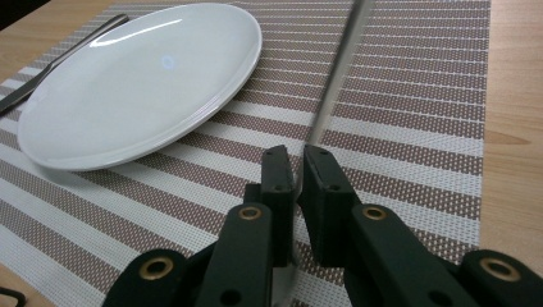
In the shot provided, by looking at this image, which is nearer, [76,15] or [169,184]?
[169,184]

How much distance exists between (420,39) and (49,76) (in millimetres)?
310

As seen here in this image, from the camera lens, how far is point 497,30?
0.596ft

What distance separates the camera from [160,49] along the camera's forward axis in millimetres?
261

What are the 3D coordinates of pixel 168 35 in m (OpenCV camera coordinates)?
(-0.101, -0.116, 0.271)

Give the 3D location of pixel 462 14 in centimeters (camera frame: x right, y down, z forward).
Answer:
(13.8, -10.0, 19.9)

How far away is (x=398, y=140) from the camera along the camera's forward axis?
0.147 meters

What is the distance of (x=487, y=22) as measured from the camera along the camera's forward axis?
0.188 metres

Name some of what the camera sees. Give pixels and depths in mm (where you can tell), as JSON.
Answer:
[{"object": "knife", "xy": [340, 67]}, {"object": "striped mat", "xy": [410, 96], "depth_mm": 163}, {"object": "plate", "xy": [141, 79], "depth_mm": 237}]

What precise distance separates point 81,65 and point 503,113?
12.99 inches

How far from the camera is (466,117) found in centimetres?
14.6

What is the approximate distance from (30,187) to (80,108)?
73mm

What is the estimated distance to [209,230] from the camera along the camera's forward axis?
0.139m

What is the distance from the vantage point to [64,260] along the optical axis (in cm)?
14.8

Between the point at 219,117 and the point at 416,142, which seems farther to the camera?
the point at 219,117

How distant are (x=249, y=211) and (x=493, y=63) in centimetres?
18.1

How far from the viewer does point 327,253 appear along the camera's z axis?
0.076 meters

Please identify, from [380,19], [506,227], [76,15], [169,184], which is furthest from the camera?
[76,15]
